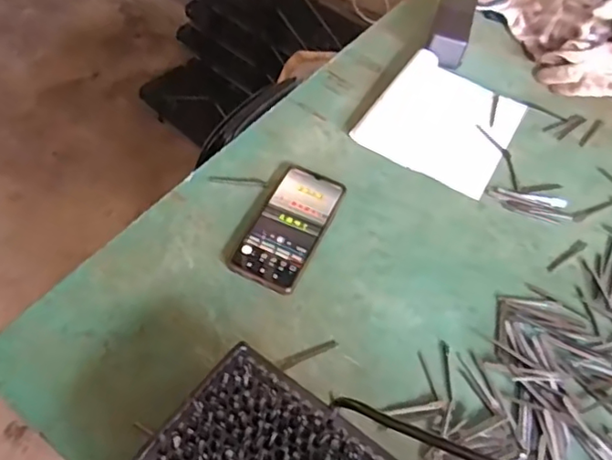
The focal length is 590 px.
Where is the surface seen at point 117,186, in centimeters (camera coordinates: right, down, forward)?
(-48.7, -11.2, 150.0)

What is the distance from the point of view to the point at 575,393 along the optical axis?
57.8 centimetres

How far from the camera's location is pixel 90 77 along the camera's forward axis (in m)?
1.66

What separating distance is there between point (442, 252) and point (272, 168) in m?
0.22

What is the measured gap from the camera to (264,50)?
1.33 m

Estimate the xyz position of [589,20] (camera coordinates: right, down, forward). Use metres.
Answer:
(0.433, -0.320, 0.910)

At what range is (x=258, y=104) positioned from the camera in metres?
0.77

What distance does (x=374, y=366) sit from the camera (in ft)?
1.87

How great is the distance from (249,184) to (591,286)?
0.40m

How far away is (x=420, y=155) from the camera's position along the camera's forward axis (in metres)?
0.74

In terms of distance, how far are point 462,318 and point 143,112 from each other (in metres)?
1.26

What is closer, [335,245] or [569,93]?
[335,245]

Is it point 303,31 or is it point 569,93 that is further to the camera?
point 303,31

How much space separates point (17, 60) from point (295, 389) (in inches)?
64.05

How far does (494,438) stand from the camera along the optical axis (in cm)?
53.6

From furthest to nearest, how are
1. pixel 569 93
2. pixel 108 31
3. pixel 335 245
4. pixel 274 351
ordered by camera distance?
pixel 108 31, pixel 569 93, pixel 335 245, pixel 274 351

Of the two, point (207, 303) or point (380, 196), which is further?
point (380, 196)

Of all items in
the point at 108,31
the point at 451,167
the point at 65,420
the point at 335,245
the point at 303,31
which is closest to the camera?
the point at 65,420

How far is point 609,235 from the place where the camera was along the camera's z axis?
71.0 centimetres

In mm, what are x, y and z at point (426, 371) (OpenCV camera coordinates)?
(116, 136, 572)

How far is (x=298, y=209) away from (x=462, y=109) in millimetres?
295

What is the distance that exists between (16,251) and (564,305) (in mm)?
1101

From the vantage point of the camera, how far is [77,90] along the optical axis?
163.7 cm
